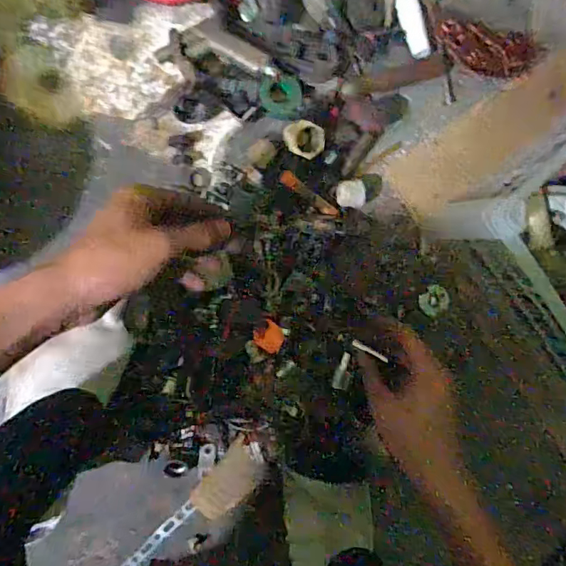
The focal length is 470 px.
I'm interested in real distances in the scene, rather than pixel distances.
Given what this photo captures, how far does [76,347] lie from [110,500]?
20.3cm

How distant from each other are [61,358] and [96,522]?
8.20 inches

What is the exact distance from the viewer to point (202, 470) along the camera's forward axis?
528 mm

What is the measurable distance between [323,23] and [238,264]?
0.888ft

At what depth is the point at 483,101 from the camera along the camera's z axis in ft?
1.665

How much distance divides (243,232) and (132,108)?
173 mm

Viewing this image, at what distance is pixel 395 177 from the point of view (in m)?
0.516

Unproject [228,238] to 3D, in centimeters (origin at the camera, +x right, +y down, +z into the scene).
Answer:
(-5.5, -4.7, 48.5)

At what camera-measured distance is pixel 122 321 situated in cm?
47.6

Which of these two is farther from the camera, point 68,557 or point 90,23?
point 68,557

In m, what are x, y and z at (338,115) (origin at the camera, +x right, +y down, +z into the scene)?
(0.060, -0.179, 0.489)

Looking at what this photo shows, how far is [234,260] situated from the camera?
488 millimetres

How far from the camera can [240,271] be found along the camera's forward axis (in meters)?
0.490

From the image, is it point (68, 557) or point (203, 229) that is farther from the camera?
point (68, 557)

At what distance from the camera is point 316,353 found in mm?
495

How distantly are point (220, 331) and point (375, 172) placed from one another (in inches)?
9.45

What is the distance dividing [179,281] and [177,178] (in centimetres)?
11.0

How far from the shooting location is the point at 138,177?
49.7 centimetres

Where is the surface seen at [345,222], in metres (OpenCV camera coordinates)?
(0.068, -0.067, 0.502)

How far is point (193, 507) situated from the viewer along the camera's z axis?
0.533 metres
